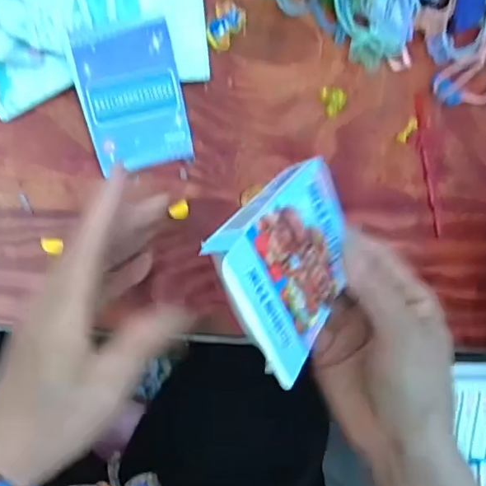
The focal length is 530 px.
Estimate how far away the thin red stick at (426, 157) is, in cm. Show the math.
Endpoints: (421, 92), (434, 234)
Actual span ≈ 10.0 cm
Span in pixels = √((434 − 421)² + (234 − 92)²) = 143 px
Distance from the camera = focal length × actual span ÷ span in pixels = 530 × 10.0 ÷ 143 = 37.1 cm
